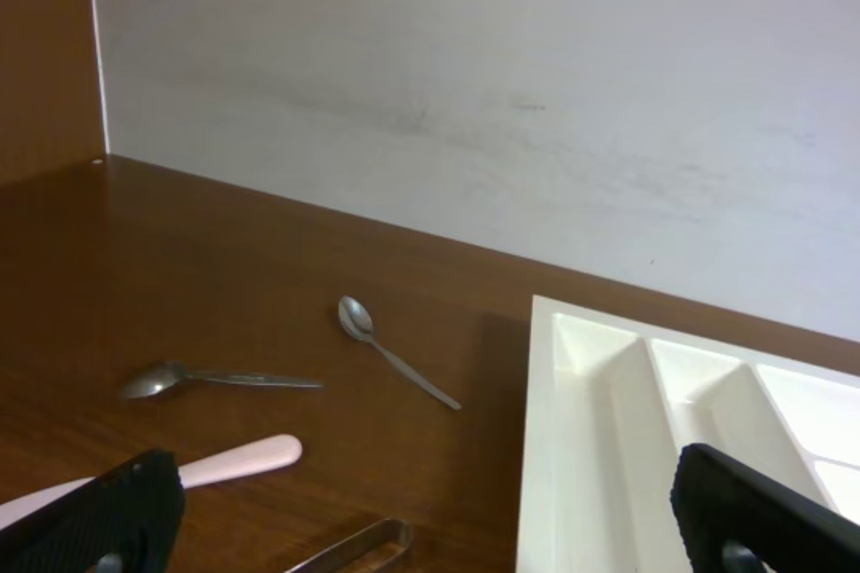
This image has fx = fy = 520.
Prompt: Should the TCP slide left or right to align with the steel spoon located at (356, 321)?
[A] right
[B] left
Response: [B] left

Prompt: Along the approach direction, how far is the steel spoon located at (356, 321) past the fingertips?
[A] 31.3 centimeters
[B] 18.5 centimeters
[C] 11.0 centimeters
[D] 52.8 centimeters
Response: [A] 31.3 centimeters

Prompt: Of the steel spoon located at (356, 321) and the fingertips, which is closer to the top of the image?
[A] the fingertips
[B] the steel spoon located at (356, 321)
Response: [B] the steel spoon located at (356, 321)

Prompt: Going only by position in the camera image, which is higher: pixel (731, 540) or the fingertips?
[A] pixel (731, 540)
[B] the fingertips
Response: [B] the fingertips

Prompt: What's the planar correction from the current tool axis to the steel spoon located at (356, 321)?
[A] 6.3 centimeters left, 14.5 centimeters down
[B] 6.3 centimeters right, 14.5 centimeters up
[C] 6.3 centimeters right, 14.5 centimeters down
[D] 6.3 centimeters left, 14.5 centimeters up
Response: [A] 6.3 centimeters left, 14.5 centimeters down

